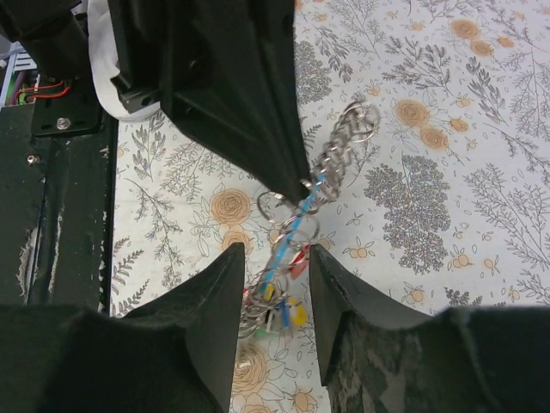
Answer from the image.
Estimate how far from the lens the spot at pixel (176, 315) is.
[1] 0.46 m
[2] 0.25 m
[3] 0.13 m
[4] 0.07 m
Answer: 4
Is the spot at pixel (131, 175) more than 0.16 m from where the picture was taken?
[1] No
[2] Yes
Answer: 2
Which is at a greater distance from the camera, the spot at pixel (145, 212) or the spot at pixel (469, 96)?
[1] the spot at pixel (145, 212)
[2] the spot at pixel (469, 96)
Answer: 2
Relative to the camera, is the spot at pixel (101, 74) nearer than the spot at pixel (296, 38)?
[1] Yes
[2] No
Answer: 1
Depth estimate for the spot at pixel (379, 83), please.
[1] 0.90 m
[2] 1.97 m
[3] 0.19 m
[4] 0.41 m
Answer: 4
how far away is the spot at pixel (176, 315) from the spot at pixel (379, 83)
[1] 0.19 m
[2] 0.41 m
[3] 0.86 m
Answer: 2
What's the as-the-crow-flies distance from the spot at pixel (469, 96) to the spot at pixel (131, 175)?
[1] 0.40 m
[2] 0.21 m
Answer: 1
